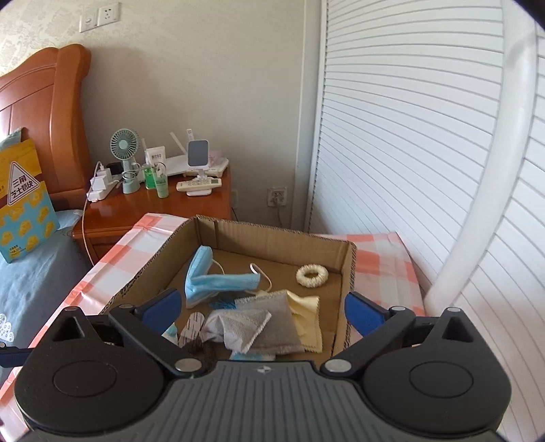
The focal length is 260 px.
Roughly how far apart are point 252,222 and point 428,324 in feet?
3.502

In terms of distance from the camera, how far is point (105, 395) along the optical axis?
4.0 cm

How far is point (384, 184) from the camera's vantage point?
51.1 cm

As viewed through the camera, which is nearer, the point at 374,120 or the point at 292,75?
the point at 374,120

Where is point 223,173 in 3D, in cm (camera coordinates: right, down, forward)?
(-14.6, -20.2, 84.5)

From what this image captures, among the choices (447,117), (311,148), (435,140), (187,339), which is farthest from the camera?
(311,148)

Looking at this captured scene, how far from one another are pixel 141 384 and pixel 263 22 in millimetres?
976

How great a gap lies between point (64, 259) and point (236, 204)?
716 mm

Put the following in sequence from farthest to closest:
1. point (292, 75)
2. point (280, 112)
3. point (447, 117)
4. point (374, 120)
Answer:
point (280, 112) > point (292, 75) > point (374, 120) > point (447, 117)

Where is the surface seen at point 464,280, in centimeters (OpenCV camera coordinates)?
(26.3, 6.4, 25.7)

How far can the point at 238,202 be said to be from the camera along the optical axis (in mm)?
1071

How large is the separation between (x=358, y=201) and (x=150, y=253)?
1.700 ft

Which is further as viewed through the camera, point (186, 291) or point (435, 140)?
point (435, 140)

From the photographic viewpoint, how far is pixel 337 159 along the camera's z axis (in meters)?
0.750

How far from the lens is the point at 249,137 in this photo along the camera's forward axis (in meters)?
0.911

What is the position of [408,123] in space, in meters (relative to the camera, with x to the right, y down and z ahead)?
(0.268, -0.204, 0.391)

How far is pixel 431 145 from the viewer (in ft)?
1.122

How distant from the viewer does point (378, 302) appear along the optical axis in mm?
332

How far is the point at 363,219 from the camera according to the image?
0.625 m

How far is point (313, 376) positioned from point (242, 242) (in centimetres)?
34.1

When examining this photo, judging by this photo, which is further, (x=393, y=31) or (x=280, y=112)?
(x=280, y=112)

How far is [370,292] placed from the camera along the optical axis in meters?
0.348

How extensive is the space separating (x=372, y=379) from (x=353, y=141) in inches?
26.58
